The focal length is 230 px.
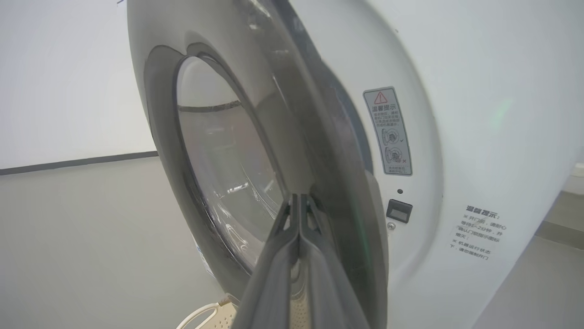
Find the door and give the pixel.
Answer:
(328, 151)

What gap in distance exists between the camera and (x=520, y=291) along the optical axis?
589mm
